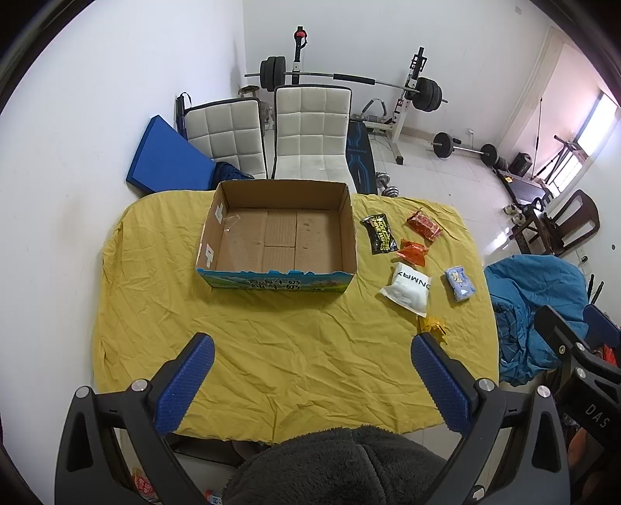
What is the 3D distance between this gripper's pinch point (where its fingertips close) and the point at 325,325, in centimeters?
32.4

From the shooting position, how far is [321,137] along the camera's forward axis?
1.107 m

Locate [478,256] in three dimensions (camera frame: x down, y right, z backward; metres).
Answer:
(-0.022, 0.460, -0.543)

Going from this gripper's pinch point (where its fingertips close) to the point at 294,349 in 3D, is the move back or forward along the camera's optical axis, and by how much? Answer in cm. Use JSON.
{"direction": "forward", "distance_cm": 28.6}

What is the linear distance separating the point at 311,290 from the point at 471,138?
2.867 meters

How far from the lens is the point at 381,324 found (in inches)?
17.73

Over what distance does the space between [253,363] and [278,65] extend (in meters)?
1.798

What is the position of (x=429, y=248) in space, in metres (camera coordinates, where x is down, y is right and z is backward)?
(-0.039, 0.293, -0.546)

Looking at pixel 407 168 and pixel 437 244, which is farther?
pixel 407 168

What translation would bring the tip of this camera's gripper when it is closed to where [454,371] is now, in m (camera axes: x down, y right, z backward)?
(0.011, 0.060, 0.051)

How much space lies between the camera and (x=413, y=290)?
454mm

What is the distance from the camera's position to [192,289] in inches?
17.59

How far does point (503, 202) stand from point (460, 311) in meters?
2.315

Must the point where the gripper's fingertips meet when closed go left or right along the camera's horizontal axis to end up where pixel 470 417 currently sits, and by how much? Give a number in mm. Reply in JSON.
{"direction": "right", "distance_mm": 59}

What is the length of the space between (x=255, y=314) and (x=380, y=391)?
280 millimetres

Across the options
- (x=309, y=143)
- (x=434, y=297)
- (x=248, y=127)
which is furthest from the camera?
(x=309, y=143)

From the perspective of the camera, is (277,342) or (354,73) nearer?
(277,342)

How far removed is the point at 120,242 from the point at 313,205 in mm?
516

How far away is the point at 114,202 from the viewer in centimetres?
47.8

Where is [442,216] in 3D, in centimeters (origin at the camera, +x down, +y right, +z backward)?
(-13.6, 37.5, -60.3)

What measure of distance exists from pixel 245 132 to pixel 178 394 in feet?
3.506

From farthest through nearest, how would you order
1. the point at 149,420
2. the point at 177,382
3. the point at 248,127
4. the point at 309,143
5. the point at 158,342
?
the point at 309,143
the point at 248,127
the point at 158,342
the point at 177,382
the point at 149,420

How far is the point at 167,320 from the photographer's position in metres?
0.411

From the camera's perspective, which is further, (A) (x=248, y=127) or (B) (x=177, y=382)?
(A) (x=248, y=127)

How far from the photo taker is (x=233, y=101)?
77.9 cm

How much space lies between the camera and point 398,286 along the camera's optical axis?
0.460 meters

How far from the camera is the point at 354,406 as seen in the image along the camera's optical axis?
14.69 inches
